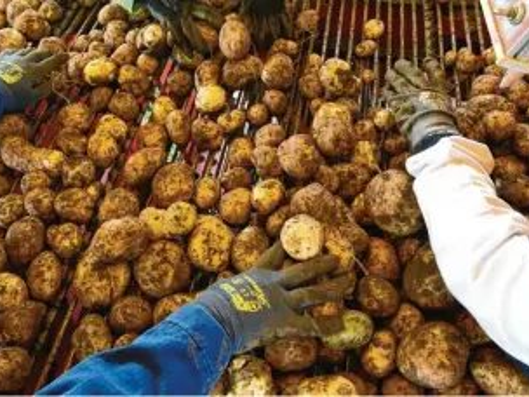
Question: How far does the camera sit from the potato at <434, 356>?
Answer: 0.742 m.

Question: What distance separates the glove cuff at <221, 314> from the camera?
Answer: 0.750 m.

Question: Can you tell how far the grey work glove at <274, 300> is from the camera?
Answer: 0.781 m.

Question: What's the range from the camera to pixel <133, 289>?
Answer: 0.885 m.

